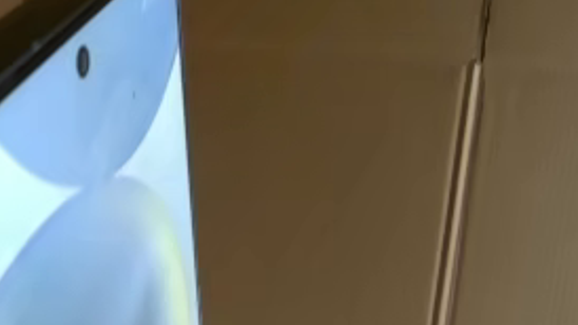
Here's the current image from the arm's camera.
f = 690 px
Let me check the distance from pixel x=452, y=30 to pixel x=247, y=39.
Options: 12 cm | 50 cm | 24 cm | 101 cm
24 cm
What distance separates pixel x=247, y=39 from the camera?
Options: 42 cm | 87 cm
87 cm
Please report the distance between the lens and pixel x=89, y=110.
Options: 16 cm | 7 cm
7 cm
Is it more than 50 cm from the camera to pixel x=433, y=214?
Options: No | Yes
Yes
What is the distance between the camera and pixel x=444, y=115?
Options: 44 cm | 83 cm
83 cm
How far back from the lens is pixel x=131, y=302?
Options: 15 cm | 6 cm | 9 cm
9 cm
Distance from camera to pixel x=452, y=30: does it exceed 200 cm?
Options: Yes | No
No
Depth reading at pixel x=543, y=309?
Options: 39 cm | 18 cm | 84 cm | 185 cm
84 cm
